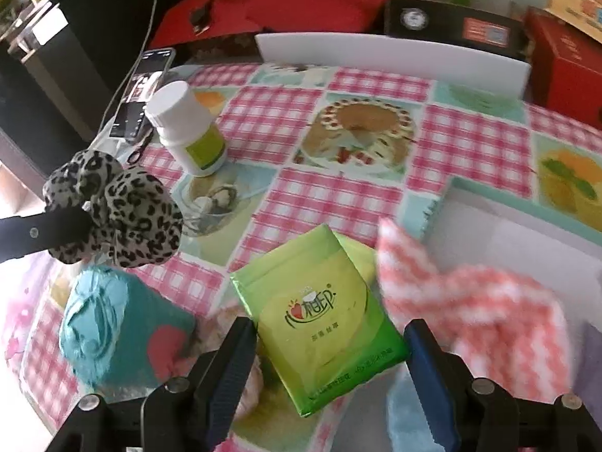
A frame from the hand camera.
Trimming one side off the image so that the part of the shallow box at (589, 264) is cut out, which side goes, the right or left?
right
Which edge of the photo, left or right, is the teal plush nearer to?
left
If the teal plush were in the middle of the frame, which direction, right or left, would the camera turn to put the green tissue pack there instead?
right
